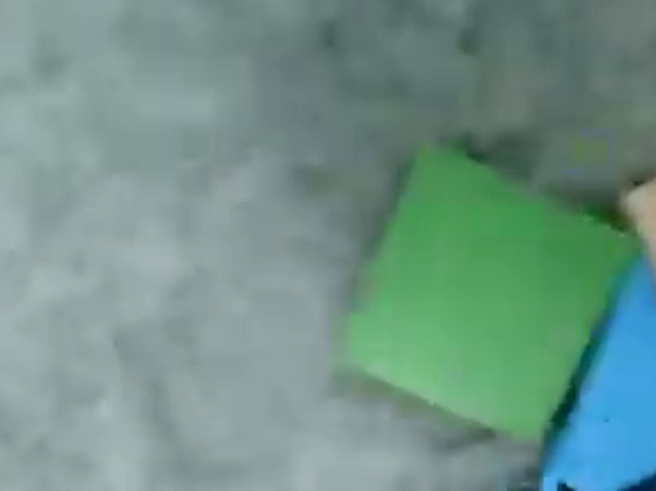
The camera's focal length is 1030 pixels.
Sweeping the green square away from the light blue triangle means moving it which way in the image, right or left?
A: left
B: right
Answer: A
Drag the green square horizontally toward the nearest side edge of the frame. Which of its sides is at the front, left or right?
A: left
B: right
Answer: B
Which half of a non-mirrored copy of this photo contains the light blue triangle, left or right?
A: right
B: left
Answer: A
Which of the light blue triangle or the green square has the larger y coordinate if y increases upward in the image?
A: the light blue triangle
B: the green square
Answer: B
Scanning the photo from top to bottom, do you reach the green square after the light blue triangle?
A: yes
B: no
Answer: B
